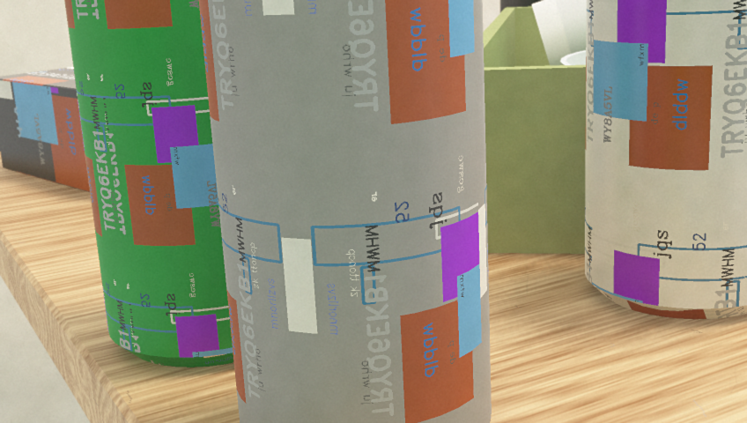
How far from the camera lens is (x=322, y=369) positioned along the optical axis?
0.217 meters

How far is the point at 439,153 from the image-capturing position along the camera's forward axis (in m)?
0.210

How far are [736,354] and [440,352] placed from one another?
11.7cm

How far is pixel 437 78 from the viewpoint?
8.11 inches

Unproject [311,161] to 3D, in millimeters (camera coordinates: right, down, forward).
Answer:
(-13, -11, 204)

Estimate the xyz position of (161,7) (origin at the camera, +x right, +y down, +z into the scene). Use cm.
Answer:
(-5.9, -5.7, 26.7)

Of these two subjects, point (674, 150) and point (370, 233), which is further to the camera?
point (674, 150)

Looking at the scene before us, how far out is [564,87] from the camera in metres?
0.372

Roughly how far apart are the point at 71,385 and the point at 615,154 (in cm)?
20.9

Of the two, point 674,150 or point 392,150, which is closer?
point 392,150

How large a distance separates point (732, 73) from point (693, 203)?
41 millimetres

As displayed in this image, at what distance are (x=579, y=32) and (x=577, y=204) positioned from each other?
26.1 centimetres

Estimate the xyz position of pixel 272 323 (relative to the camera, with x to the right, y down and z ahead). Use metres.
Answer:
(-0.023, 0.026, 0.219)

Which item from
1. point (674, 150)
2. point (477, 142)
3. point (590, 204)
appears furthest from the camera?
point (590, 204)

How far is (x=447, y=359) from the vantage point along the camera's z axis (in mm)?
223

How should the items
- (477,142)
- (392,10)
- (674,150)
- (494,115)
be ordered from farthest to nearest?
(494,115) → (674,150) → (477,142) → (392,10)

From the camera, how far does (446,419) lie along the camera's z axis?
0.742ft

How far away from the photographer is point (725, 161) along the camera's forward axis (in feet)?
0.976

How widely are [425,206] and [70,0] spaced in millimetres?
136

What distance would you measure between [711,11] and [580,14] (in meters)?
0.337

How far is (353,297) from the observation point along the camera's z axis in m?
0.211

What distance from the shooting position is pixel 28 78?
58.3 cm

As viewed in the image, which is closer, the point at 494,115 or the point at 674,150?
the point at 674,150
